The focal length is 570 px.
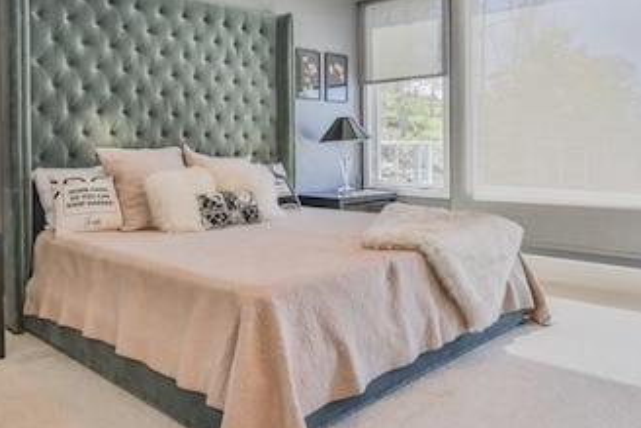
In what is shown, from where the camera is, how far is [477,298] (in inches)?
105

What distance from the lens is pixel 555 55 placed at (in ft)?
13.8

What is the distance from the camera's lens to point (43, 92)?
3305mm

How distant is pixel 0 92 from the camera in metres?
3.21

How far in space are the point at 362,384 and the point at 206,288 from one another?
0.68m

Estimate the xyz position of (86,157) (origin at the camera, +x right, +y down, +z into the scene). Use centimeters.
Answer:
(-144, -36, 354)

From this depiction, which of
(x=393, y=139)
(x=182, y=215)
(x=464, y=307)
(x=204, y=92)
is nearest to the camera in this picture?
(x=464, y=307)

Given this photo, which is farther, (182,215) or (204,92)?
(204,92)

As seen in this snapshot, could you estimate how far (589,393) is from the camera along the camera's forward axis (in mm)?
2458

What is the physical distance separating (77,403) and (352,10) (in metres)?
4.25

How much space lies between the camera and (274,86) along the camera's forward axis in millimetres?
4574

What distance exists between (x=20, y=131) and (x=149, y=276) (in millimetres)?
1464

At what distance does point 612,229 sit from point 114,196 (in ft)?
11.1

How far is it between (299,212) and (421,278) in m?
1.59

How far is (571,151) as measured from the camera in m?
4.21

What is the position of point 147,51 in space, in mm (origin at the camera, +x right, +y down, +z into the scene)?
(-1153, -1091, 3747)

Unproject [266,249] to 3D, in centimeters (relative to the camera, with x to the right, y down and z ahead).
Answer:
(-24, 15, 262)

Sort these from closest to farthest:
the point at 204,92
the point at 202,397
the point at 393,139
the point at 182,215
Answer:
the point at 202,397
the point at 182,215
the point at 204,92
the point at 393,139

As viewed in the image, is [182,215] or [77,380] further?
[182,215]

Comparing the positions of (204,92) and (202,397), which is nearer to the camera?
(202,397)

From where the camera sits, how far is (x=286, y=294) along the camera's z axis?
198cm

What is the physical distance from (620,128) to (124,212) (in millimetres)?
3375

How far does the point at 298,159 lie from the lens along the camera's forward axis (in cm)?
495
